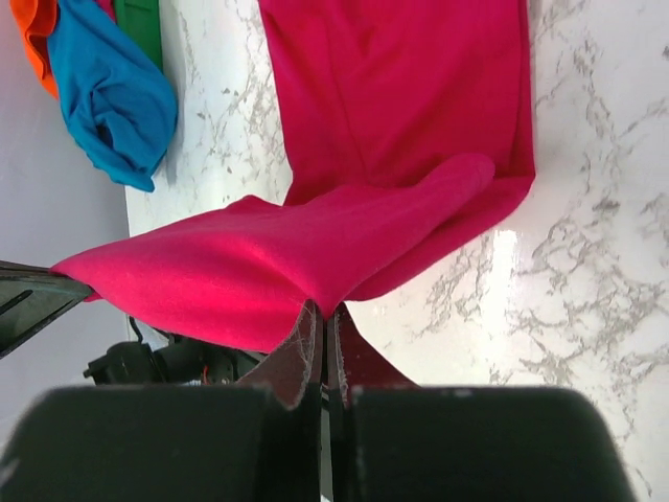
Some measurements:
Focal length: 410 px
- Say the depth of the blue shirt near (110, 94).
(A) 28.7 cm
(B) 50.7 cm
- (B) 50.7 cm
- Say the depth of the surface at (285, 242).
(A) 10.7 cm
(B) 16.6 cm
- (B) 16.6 cm
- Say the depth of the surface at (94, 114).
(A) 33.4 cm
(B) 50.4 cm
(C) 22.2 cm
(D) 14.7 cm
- (B) 50.4 cm
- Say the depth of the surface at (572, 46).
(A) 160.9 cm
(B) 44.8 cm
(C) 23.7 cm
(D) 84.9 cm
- (C) 23.7 cm
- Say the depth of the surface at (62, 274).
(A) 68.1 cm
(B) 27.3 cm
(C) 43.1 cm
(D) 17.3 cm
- (B) 27.3 cm
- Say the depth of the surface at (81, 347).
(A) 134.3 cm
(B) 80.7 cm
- (B) 80.7 cm
